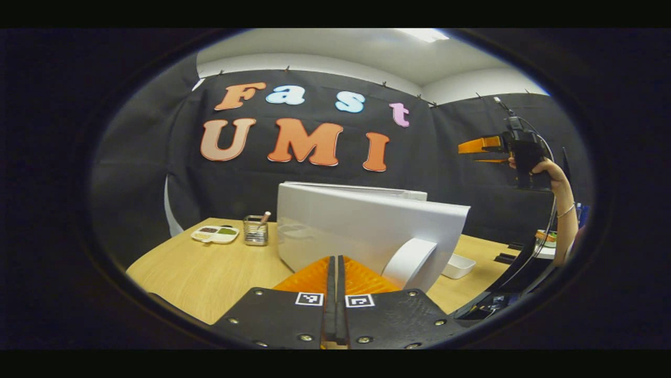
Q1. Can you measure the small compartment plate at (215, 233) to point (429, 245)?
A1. 24.7 inches

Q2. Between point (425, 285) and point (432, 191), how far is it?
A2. 43.5 inches

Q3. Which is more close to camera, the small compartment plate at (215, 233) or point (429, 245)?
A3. Point (429, 245)

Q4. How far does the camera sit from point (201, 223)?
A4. 22.7 inches

